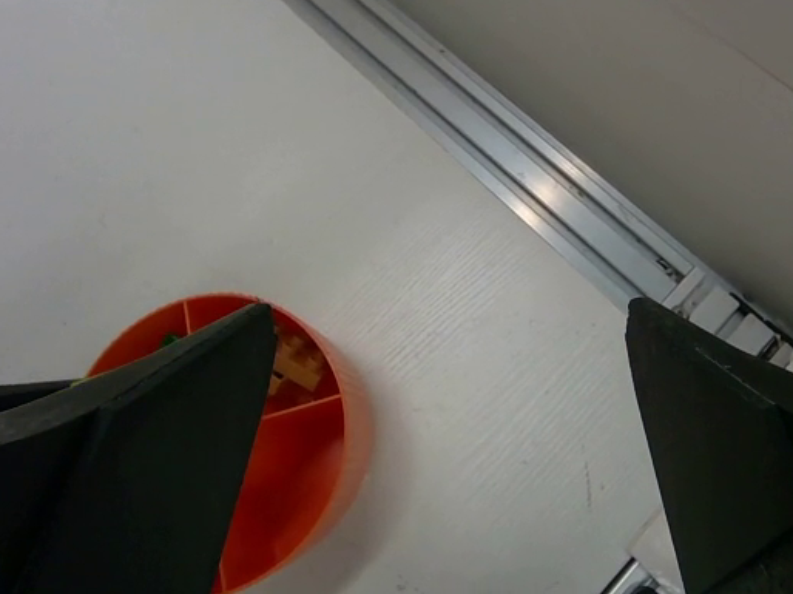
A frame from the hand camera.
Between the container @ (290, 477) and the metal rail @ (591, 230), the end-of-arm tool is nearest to the container.
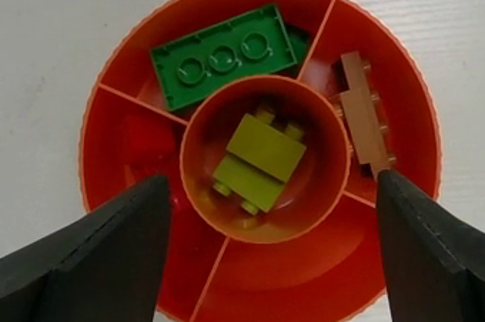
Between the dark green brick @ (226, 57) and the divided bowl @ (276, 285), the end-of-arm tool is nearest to the dark green brick.
